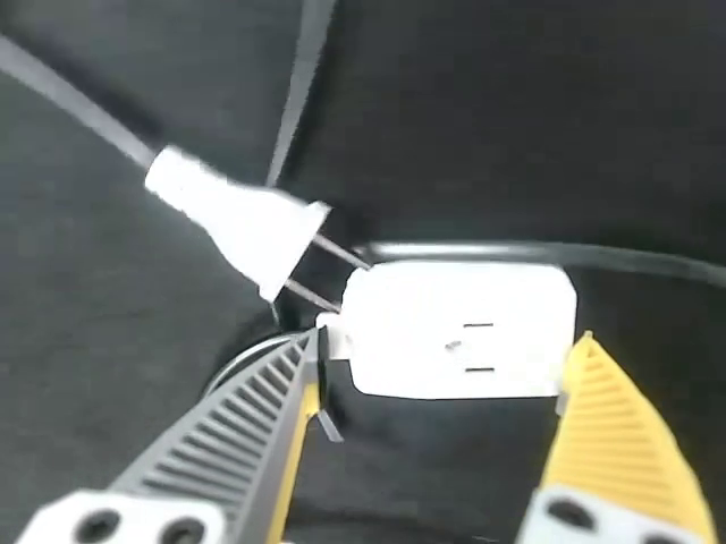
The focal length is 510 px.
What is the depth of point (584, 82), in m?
0.119
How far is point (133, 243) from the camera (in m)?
0.133
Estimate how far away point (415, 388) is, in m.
0.123
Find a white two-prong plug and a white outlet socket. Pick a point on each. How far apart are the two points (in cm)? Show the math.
White two-prong plug: at (239, 221), depth: about 11.1 cm
White outlet socket: at (459, 329), depth: about 11.5 cm
Offset across the image: about 5.4 cm
Depth offset = 11.5 - 11.1 = 0.4 cm
Straight-line distance = sqrt(offset across the image^2 + depth offset^2) = sqrt(5.4^2 + 0.4^2) = 5.4 cm
